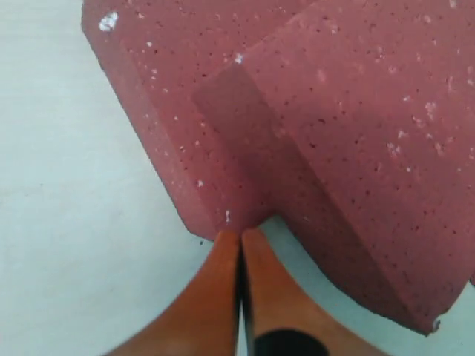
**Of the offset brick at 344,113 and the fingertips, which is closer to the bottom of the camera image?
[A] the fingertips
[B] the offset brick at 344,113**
A

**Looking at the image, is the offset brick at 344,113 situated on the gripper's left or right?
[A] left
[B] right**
B

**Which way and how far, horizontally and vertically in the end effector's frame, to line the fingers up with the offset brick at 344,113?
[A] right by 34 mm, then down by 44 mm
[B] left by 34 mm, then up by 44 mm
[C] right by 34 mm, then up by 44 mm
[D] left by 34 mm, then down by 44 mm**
C

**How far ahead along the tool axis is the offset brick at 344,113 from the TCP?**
17 mm.

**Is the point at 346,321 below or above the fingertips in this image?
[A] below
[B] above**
A

